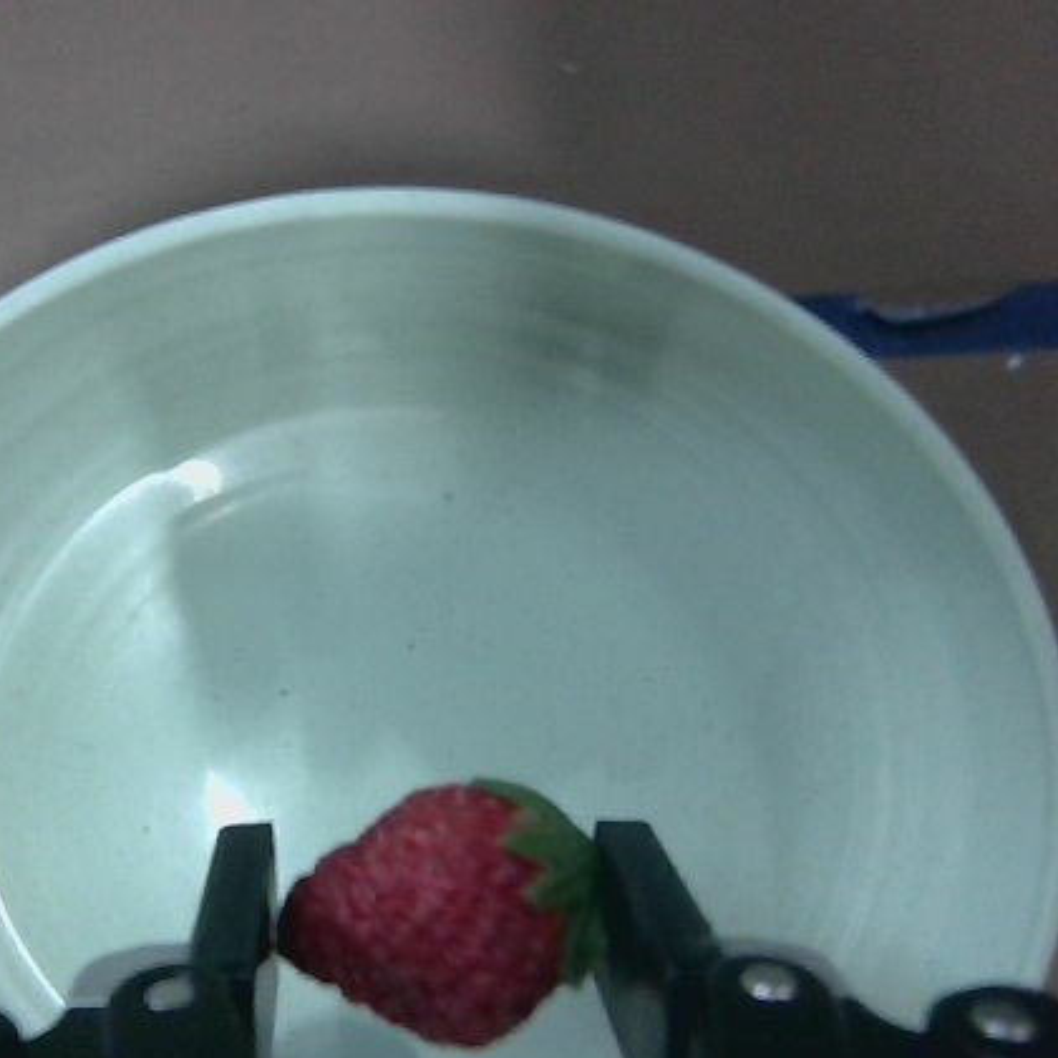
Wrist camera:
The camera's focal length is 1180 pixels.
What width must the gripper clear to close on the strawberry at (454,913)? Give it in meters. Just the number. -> 0.034
